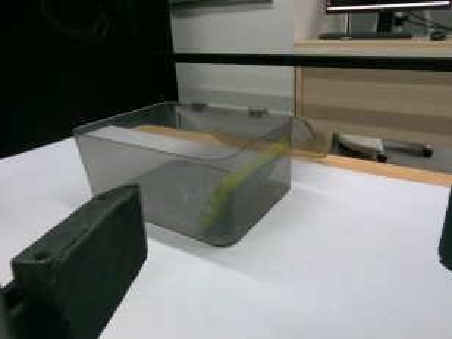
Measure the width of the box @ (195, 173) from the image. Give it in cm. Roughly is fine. 25cm
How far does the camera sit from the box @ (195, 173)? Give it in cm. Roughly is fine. 30cm
